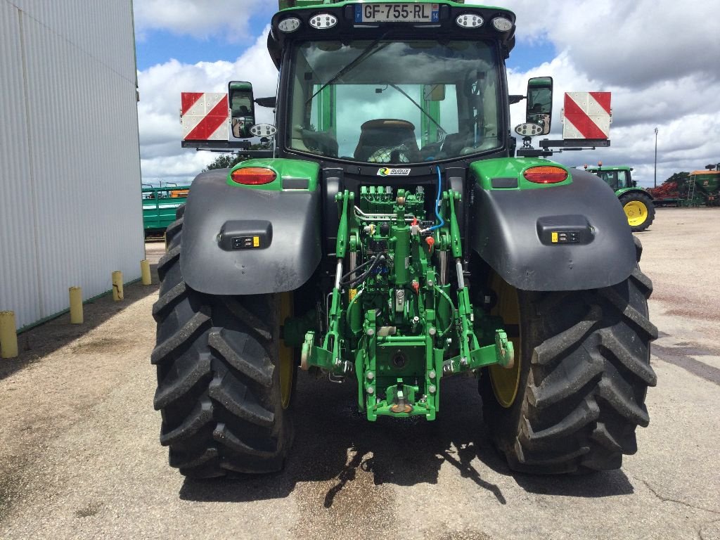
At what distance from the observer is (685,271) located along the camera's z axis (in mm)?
11094

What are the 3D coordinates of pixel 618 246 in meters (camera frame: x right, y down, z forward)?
(1.18, -0.11, 2.63)

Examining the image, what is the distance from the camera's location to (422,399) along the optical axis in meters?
2.75

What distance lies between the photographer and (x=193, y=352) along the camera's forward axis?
104 inches

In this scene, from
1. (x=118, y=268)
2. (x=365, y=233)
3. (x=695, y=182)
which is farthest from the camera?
(x=695, y=182)

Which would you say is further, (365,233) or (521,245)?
(365,233)

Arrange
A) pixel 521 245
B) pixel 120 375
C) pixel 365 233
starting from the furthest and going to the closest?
pixel 120 375 → pixel 365 233 → pixel 521 245

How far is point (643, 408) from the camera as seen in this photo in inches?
108

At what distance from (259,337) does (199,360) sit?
288mm

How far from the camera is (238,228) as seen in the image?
2684 millimetres

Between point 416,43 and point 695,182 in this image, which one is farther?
point 695,182

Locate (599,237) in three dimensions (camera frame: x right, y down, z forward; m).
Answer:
(1.10, -0.15, 2.64)

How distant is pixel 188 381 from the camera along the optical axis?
8.56 ft

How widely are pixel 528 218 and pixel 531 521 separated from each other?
4.62ft

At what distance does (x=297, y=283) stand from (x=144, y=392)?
8.90ft

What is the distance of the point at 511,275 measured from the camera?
2.60 m

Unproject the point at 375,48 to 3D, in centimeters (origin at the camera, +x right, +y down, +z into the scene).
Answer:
(9, -137, 356)

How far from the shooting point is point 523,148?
3.84 meters

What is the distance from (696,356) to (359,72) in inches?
173

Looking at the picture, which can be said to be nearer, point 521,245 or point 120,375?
point 521,245

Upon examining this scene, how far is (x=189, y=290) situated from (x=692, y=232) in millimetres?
20097

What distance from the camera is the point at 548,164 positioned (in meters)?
3.04

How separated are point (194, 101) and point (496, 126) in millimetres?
3174
